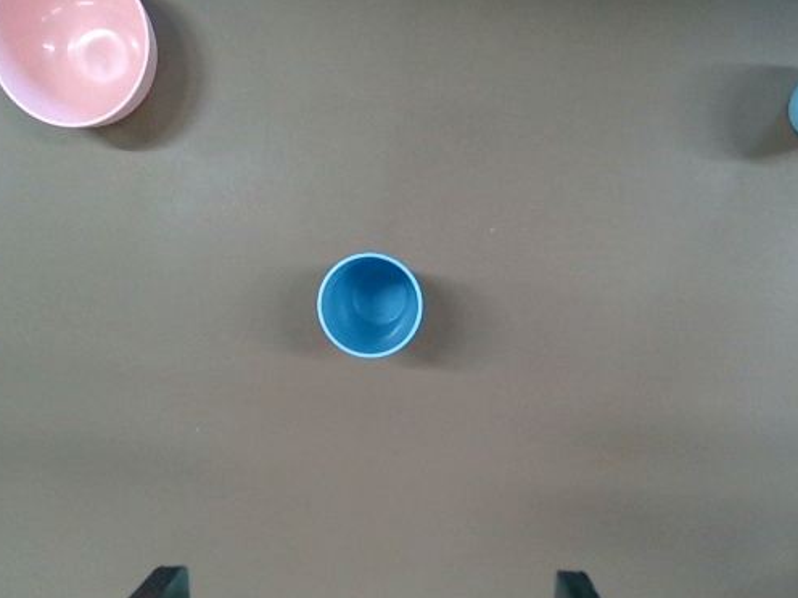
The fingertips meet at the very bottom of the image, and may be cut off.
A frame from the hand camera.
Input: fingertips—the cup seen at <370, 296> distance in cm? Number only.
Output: 42.5
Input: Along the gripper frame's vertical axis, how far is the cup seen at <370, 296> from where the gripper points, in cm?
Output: up 6.9
